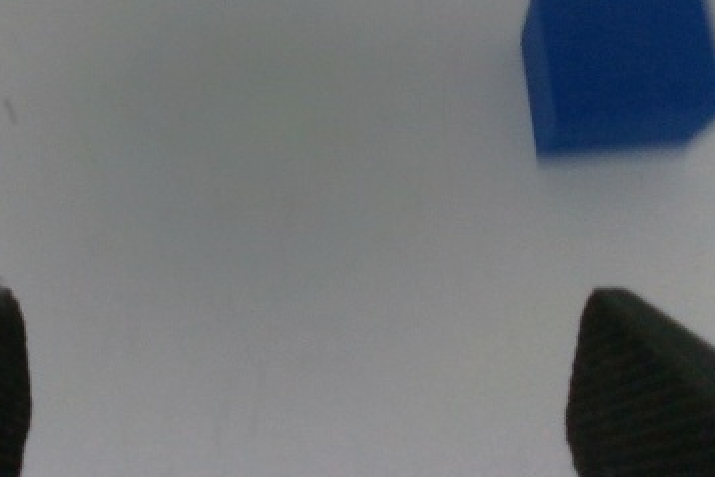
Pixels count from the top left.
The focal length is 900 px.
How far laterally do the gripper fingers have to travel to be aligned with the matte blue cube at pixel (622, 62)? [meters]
Right 0.111 meters
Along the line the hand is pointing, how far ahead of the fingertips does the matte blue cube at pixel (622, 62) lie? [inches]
Around 6.8 inches
